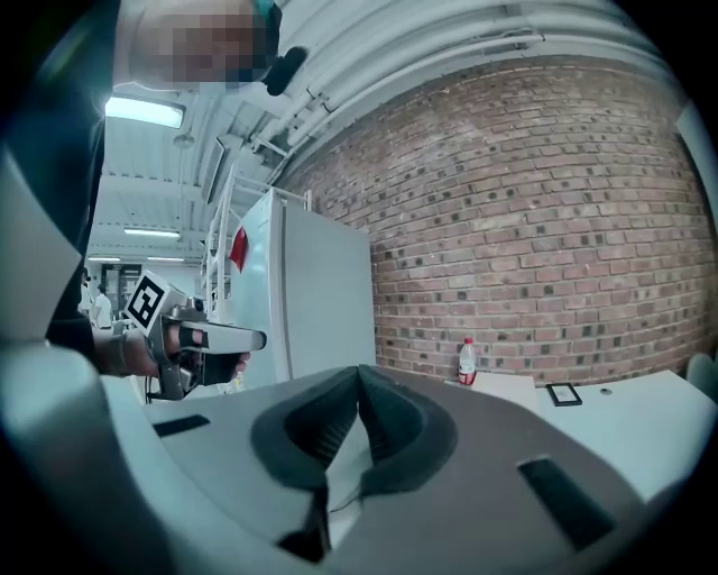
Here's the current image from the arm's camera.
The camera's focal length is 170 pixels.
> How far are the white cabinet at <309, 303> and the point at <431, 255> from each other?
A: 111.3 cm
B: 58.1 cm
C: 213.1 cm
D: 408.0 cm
B
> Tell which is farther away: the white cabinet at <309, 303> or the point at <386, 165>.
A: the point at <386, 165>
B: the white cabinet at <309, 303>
A
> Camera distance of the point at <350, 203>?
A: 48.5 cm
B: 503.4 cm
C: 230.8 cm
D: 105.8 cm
D
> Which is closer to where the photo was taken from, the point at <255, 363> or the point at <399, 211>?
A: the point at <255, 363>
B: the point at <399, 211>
A
